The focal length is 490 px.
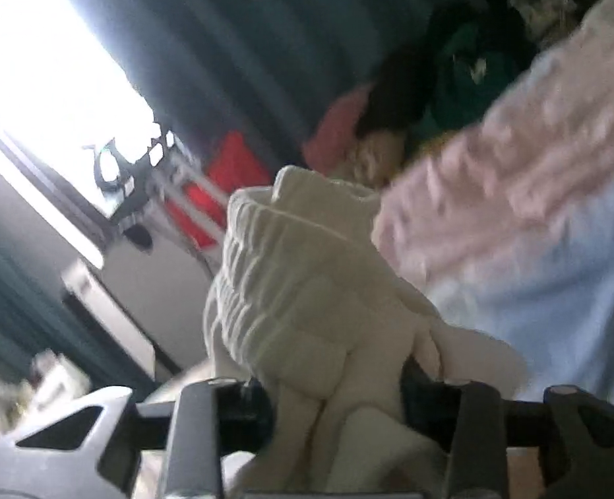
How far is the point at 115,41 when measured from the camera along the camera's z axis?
1.495 meters

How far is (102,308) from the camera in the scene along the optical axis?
1252 millimetres

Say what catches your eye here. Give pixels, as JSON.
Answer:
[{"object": "bright window", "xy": [37, 51]}]

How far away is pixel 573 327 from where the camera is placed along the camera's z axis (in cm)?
31.7

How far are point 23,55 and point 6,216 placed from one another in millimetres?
679

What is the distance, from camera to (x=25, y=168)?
1807 millimetres

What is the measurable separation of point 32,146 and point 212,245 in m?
1.055

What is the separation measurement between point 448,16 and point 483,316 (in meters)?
1.231

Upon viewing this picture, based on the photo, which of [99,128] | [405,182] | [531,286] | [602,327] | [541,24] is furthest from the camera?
[99,128]

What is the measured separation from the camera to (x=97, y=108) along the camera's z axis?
1.765 metres

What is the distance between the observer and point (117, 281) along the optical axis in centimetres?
192.7

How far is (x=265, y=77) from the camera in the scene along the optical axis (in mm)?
1594

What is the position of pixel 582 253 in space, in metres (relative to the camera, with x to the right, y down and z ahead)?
(0.226, 0.004, 0.359)

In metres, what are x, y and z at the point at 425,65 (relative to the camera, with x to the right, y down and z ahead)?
(0.332, -0.527, 1.303)

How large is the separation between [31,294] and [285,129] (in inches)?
49.37

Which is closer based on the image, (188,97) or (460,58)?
(460,58)

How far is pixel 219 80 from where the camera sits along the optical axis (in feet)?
5.199
